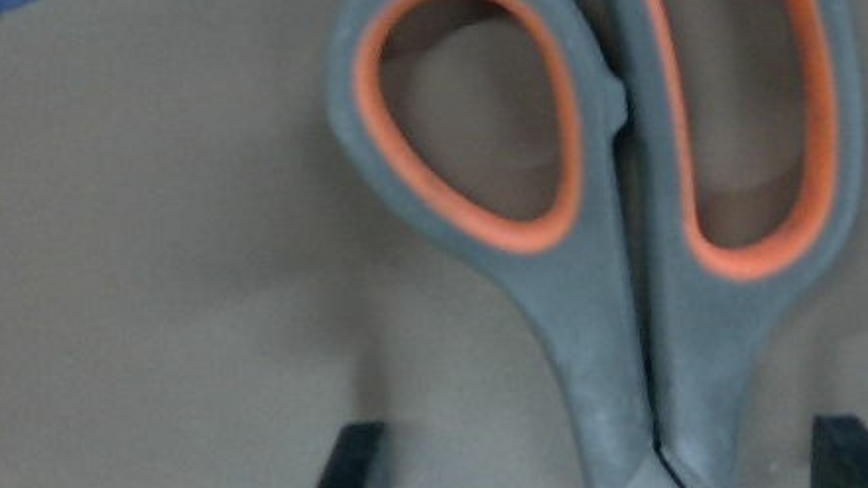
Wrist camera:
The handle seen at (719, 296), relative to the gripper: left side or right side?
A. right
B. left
A

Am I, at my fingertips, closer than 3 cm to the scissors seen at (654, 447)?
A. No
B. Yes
B

